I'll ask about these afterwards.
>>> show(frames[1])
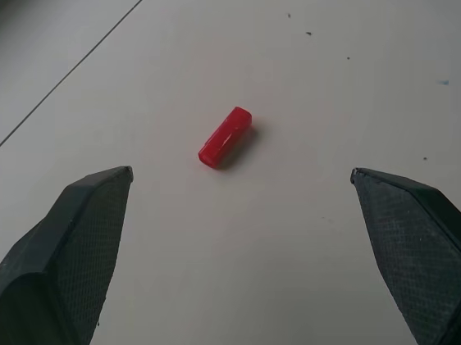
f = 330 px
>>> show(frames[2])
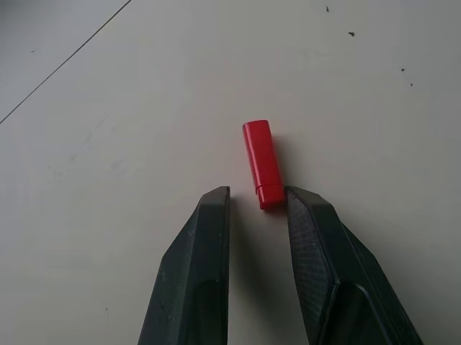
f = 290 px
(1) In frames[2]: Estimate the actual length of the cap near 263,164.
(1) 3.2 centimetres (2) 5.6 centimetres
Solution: 1
